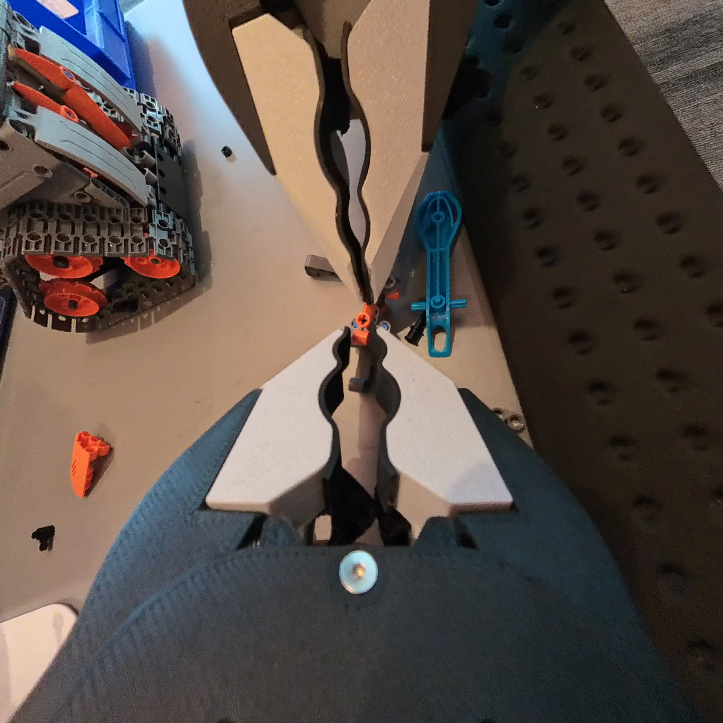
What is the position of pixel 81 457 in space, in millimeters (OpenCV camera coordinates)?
(-190, 65, 206)

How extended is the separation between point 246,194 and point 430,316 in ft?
0.597

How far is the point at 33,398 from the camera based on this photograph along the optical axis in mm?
257

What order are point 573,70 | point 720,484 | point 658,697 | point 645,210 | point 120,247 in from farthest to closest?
1. point 120,247
2. point 573,70
3. point 645,210
4. point 720,484
5. point 658,697

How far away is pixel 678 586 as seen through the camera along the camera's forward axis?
10.3 centimetres

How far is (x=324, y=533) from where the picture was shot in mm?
162

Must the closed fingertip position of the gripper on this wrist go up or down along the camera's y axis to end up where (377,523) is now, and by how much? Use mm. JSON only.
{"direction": "down", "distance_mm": 98}

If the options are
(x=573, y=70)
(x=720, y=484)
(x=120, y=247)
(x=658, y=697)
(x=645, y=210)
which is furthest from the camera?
(x=120, y=247)

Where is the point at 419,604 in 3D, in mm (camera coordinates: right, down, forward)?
(9, 37, 46)

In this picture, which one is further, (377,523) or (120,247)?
(120,247)

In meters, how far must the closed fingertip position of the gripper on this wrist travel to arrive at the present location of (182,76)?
0.350

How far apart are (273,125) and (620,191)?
0.496 ft

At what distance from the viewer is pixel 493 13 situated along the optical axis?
0.178 meters

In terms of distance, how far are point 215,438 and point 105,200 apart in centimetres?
20.8

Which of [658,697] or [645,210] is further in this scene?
[645,210]

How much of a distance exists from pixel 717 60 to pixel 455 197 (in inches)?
57.10

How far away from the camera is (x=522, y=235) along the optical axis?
0.479 ft

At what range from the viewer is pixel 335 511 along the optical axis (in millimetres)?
162

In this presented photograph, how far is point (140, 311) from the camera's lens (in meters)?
0.239

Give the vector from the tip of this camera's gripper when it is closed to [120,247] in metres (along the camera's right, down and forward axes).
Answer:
(-0.150, -0.055, 0.037)

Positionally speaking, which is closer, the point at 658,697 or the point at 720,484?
the point at 658,697

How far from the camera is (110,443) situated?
22.0cm

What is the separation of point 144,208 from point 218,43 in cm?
13.8

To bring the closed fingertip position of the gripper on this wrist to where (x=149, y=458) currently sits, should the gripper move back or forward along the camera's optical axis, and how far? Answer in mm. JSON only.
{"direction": "forward", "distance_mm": 55}

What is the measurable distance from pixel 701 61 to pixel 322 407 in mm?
1592

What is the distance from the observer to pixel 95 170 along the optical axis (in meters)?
0.182

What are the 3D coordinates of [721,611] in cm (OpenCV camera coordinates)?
(11.7, 8.1, 9.9)
